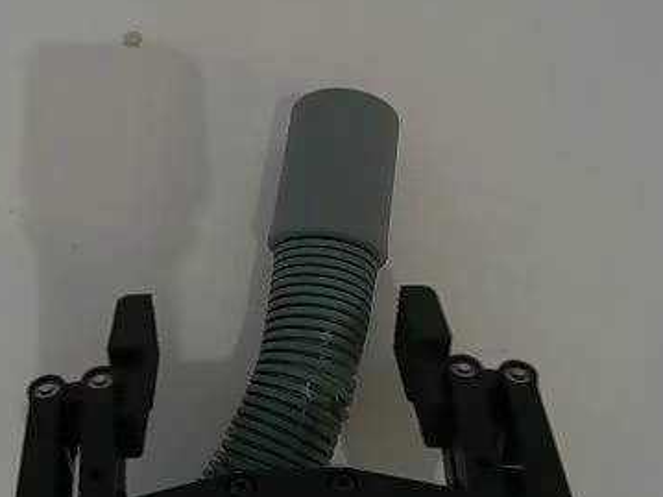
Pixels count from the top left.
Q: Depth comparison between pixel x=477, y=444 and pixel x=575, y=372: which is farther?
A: Pixel x=575, y=372.
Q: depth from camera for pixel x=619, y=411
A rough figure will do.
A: ~19 cm.
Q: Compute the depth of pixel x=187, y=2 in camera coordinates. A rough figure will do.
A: ~21 cm.
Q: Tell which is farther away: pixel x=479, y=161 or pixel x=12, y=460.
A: Pixel x=479, y=161.
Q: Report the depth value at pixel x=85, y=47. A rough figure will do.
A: ~20 cm.
